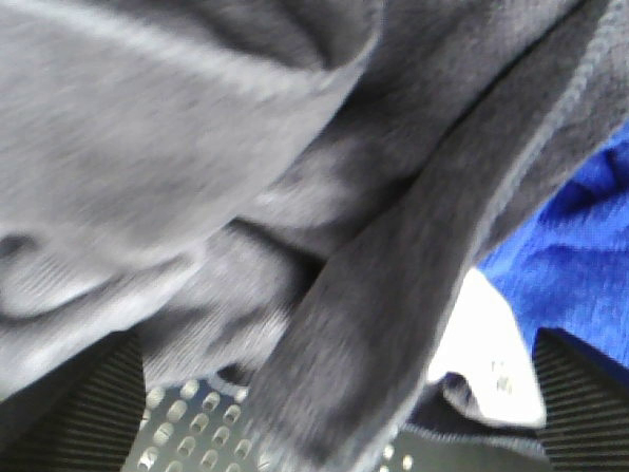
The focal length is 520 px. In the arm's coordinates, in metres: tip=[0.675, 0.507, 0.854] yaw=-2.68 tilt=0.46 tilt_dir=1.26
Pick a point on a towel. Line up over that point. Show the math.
Towel: at (348, 265)
Where the gripper would land: (339, 357)
Offset right in the image ~ -0.008 m
Offset up in the image ~ 0.003 m
Image right, in the arm's axes = (cos(yaw), sin(yaw)) = (cos(-2.68), sin(-2.68)) = (-0.895, -0.445)
Image up, in the arm's axes = (-sin(yaw), cos(yaw)) = (0.445, -0.895)
Move = offset right * image right + offset up * image up = -0.008 * (-0.895, -0.445) + 0.003 * (0.445, -0.895) = (0.008, 0.001) m
Target = tip + move = (0.675, 0.507) + (0.008, 0.001) = (0.683, 0.508) m
Length of the move = sqrt(0.008**2 + 0.001**2) = 0.008 m
Already lined up (within 0.02 m)? 0.008 < 0.02, so yes
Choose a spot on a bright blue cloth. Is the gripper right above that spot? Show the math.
Bright blue cloth: at (591, 255)
Where the gripper would land: (339, 357)
Offset right in the image ~ 0.055 m
Offset up in the image ~ 0.004 m
Image right, in the arm's axes = (cos(yaw), sin(yaw)) = (cos(-2.68), sin(-2.68)) = (-0.895, -0.445)
Image up, in the arm's axes = (-sin(yaw), cos(yaw)) = (0.445, -0.895)
Move = offset right * image right + offset up * image up = 0.055 * (-0.895, -0.445) + 0.004 * (0.445, -0.895) = (-0.047, -0.028) m
Target = tip + move = (0.675, 0.507) + (-0.047, -0.028) = (0.628, 0.479) m
Length of the move = sqrt((-0.047)**2 + (-0.028)**2) = 0.055 m
Lined up (within 0.02 m)? 0.055 >= 0.02, so no
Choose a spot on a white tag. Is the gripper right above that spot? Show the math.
White tag: at (480, 350)
Where the gripper would land: (339, 357)
Offset right in the image ~ 0.030 m
Offset up in the image ~ 0.011 m
Image right, in the arm's axes = (cos(yaw), sin(yaw)) = (cos(-2.68), sin(-2.68)) = (-0.895, -0.445)
Image up, in the arm's axes = (-sin(yaw), cos(yaw)) = (0.445, -0.895)
Move = offset right * image right + offset up * image up = 0.030 * (-0.895, -0.445) + 0.011 * (0.445, -0.895) = (-0.022, -0.023) m
Target = tip + move = (0.675, 0.507) + (-0.022, -0.023) = (0.653, 0.484) m
Length of the move = sqrt((-0.022)**2 + (-0.023)**2) = 0.032 m
Lined up (within 0.02 m)? 0.032 >= 0.02, so no
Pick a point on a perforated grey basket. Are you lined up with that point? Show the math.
Perforated grey basket: at (202, 465)
Where the gripper would land: (339, 357)
Offset right in the image ~ -0.053 m
Offset up in the image ~ -0.096 m
Image right, in the arm's axes = (cos(yaw), sin(yaw)) = (cos(-2.68), sin(-2.68)) = (-0.895, -0.445)
Image up, in the arm's axes = (-sin(yaw), cos(yaw)) = (0.445, -0.895)
Move = offset right * image right + offset up * image up = -0.053 * (-0.895, -0.445) + (-0.096) * (0.445, -0.895) = (0.005, 0.110) m
Target = tip + move = (0.675, 0.507) + (0.005, 0.110) = (0.680, 0.617) m
Length of the move = sqrt(0.005**2 + 0.110**2) = 0.110 m
Lined up (within 0.02 m)? 0.110 >= 0.02, so no
